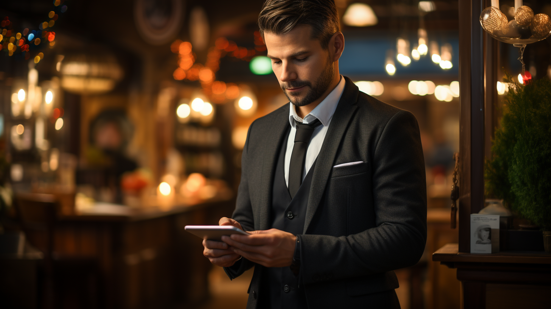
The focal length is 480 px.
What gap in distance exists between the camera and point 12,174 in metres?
5.58

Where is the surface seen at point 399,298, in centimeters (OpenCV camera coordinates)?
(135, 157, 524)

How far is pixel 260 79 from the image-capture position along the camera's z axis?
9.70 m

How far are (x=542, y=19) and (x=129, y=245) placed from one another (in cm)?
358

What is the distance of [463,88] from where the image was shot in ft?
5.78

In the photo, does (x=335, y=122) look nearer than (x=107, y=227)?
Yes

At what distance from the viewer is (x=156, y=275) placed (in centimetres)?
474

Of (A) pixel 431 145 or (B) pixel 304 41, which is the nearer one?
(B) pixel 304 41

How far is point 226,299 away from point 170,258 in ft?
2.83

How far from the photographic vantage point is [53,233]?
11.7 ft

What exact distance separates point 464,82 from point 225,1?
227 inches

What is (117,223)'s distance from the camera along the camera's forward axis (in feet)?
13.2

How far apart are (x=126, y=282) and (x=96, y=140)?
400 cm

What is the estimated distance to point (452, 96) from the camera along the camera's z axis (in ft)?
32.4

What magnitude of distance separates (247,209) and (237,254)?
31cm

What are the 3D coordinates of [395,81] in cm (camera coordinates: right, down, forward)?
(227, -137, 911)

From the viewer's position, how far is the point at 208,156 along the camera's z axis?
10094 millimetres

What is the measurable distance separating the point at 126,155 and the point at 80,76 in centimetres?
288

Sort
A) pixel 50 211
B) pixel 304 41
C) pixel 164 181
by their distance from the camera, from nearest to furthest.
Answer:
pixel 304 41 < pixel 50 211 < pixel 164 181

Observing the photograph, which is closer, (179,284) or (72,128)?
(179,284)

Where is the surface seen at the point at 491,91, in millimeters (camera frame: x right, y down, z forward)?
(1019, -295, 2268)

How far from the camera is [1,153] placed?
10.5 ft

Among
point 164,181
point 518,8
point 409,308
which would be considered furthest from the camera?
point 164,181
